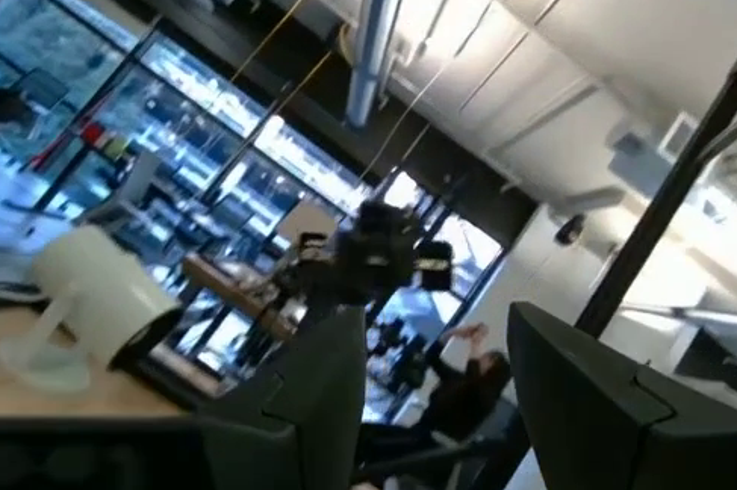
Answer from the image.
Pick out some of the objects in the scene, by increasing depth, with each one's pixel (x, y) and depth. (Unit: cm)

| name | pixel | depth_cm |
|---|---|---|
| wooden desk | [199, 271] | 193.1 |
| office chair | [120, 209] | 345.8 |

